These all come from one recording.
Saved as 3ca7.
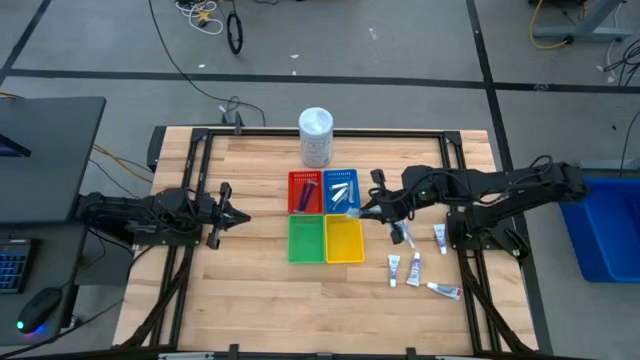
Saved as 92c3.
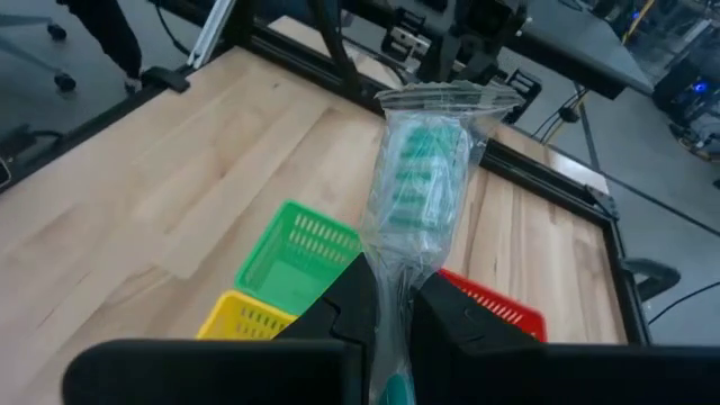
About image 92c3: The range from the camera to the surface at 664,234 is 2454 millimetres.
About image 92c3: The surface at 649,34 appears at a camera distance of 4482 millimetres.
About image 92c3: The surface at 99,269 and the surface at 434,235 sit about 350 millimetres from each other.
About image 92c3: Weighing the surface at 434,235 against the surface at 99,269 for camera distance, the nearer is the surface at 434,235.
